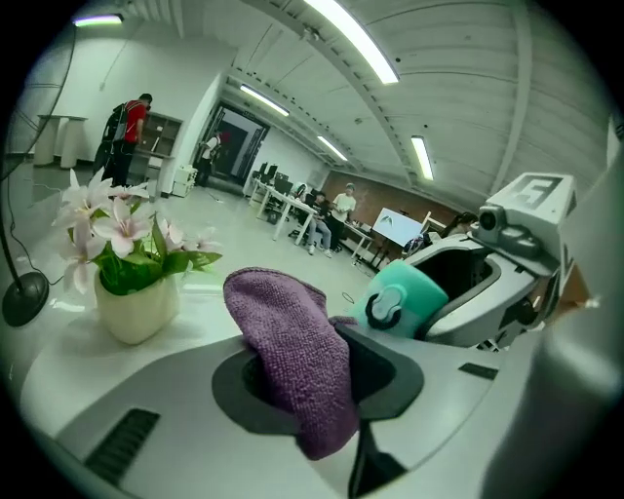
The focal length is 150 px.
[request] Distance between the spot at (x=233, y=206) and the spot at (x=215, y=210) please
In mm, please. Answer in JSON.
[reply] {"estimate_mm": 780}
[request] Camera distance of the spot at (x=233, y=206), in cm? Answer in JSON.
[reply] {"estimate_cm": 319.2}
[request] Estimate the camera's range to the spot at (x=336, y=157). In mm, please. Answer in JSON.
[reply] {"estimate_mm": 4746}
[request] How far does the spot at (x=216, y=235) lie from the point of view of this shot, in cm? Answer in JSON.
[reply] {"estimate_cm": 175.7}
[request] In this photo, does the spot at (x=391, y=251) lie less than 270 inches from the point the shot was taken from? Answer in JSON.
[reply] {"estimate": true}
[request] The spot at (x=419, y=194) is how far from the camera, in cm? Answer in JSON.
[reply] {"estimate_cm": 350.9}
